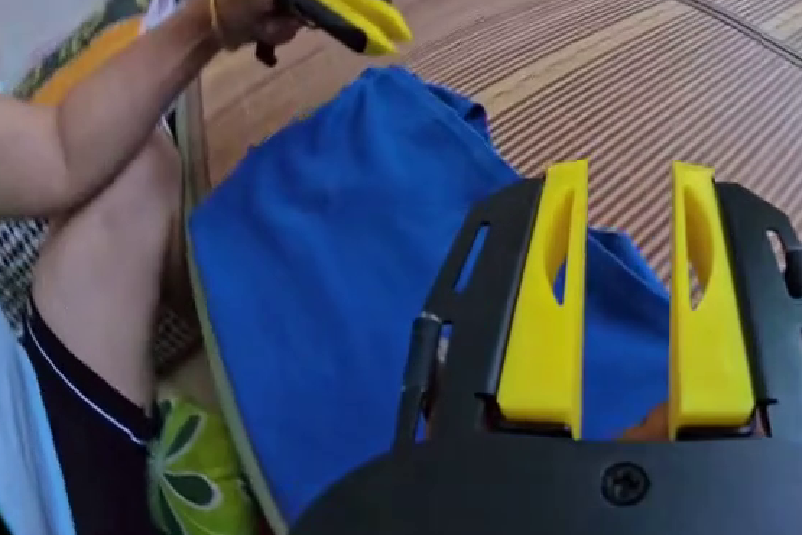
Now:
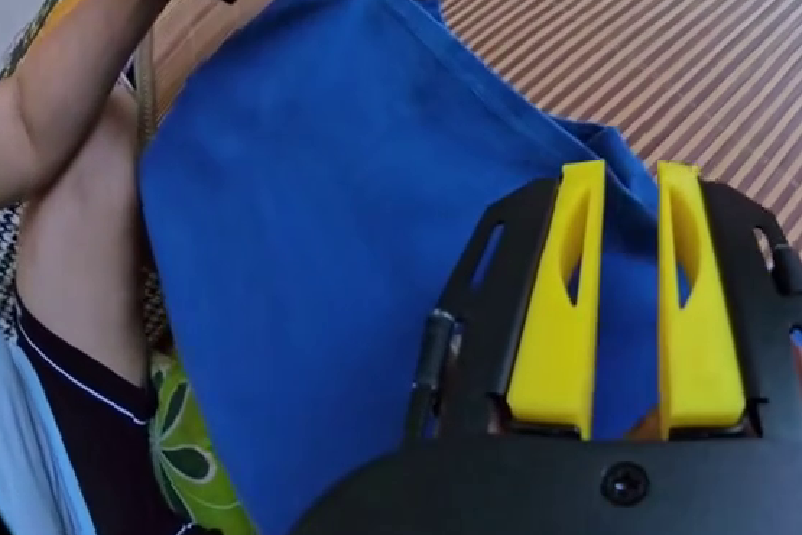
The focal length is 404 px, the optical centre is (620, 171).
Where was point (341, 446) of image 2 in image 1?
hidden
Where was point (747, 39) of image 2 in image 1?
[729, 168]
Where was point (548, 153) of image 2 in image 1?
hidden
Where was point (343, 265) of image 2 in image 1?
[410, 328]
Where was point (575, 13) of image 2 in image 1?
[598, 144]
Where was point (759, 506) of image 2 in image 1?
on the gripper
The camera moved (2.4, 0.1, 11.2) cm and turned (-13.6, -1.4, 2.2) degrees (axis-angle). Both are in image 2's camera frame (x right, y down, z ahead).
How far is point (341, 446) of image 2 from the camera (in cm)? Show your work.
Same point in image 1: hidden, so can't triangulate
Estimated depth ≈ 20.6 cm
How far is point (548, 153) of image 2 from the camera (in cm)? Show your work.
Same point in image 1: hidden, so can't triangulate
Estimated depth ≈ 29.5 cm
